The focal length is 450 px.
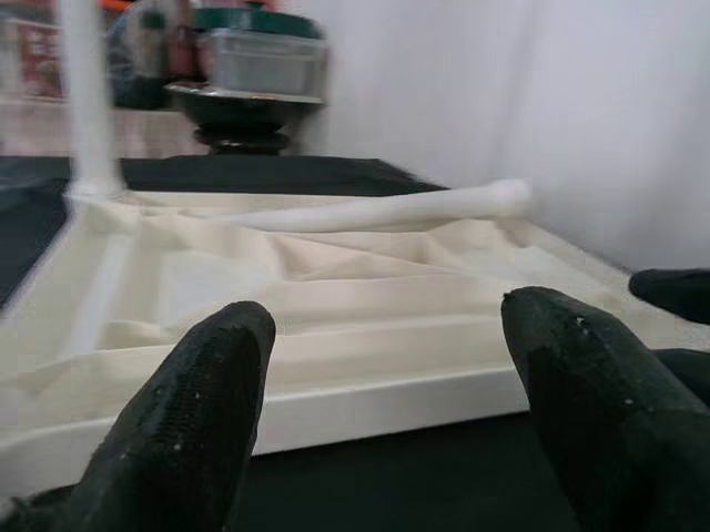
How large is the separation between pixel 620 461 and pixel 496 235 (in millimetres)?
497

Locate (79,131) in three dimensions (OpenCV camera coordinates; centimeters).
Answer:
(-26.8, -12.8, 42.6)

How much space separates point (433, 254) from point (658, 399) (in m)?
0.384

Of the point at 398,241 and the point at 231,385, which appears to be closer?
the point at 231,385

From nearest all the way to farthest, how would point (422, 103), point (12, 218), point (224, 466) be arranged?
point (224, 466)
point (12, 218)
point (422, 103)

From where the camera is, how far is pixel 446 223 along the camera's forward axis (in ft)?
1.760

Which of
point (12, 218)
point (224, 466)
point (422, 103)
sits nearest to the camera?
point (224, 466)

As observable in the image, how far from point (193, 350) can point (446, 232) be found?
452mm

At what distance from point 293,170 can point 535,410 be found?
2.460ft

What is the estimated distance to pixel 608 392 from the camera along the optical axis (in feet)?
0.213

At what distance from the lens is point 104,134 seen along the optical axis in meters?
0.429

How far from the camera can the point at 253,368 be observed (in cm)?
8.4

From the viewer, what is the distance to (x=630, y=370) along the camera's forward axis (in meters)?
0.065

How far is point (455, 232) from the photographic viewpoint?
0.524 meters

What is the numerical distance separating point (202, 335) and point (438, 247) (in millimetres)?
384

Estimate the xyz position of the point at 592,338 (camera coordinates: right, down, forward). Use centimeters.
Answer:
(3.6, 1.1, 7.1)

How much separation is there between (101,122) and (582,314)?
468mm

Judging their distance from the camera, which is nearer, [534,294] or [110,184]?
[534,294]

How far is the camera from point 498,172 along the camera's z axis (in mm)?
759

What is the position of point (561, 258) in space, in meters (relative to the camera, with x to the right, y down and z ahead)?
(0.205, -0.007, 0.464)

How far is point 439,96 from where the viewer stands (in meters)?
0.842

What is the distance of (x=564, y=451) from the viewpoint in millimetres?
71
